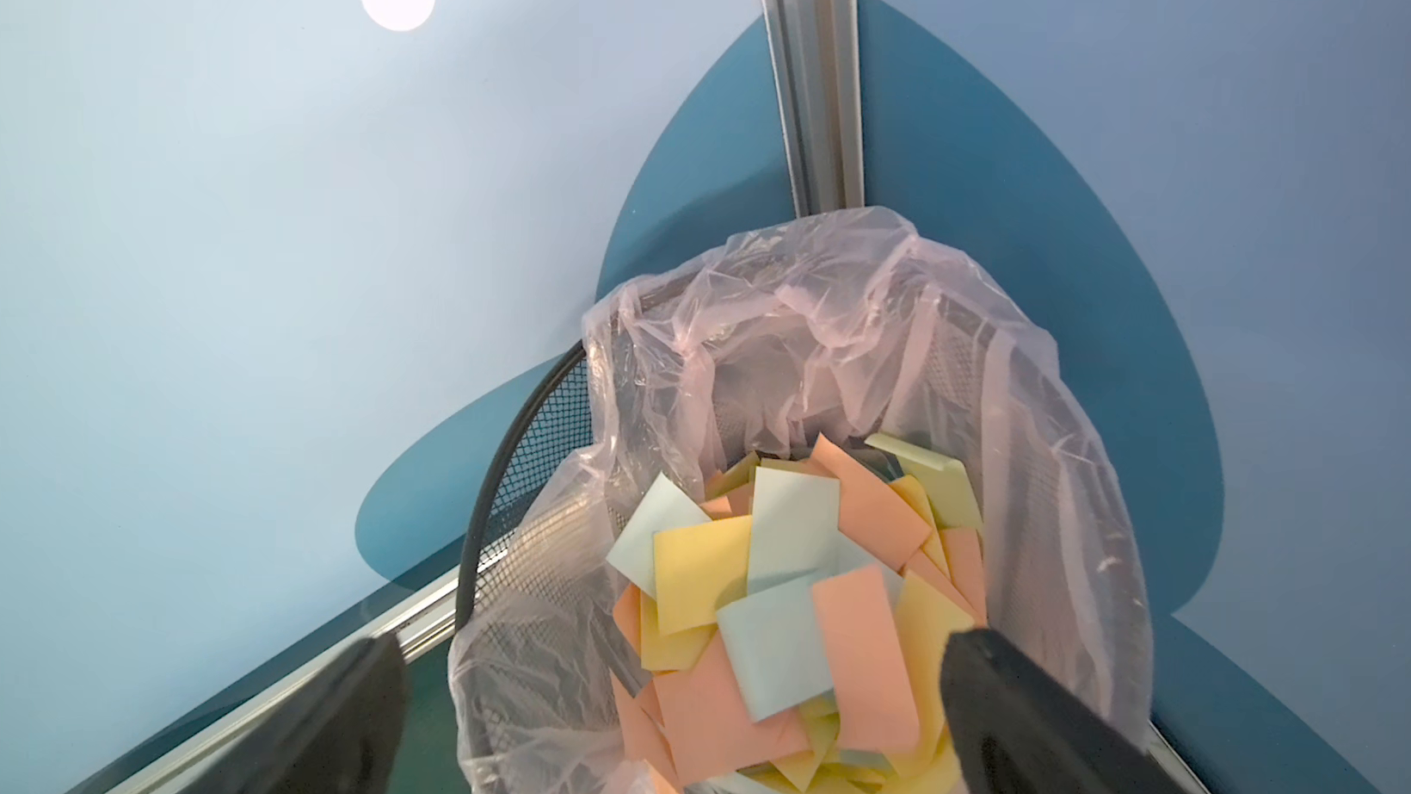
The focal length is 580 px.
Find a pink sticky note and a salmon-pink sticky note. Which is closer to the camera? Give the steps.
Pink sticky note: at (853, 605), depth ≈ 28.9 cm
Salmon-pink sticky note: at (882, 523), depth ≈ 31.9 cm
Comparison: 28.9 < 31.9
Closer to the camera: pink sticky note
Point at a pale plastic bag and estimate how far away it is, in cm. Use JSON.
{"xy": [842, 329], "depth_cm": 24.6}
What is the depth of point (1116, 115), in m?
0.20
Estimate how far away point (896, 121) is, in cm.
31.0
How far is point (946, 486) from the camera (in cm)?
28.8
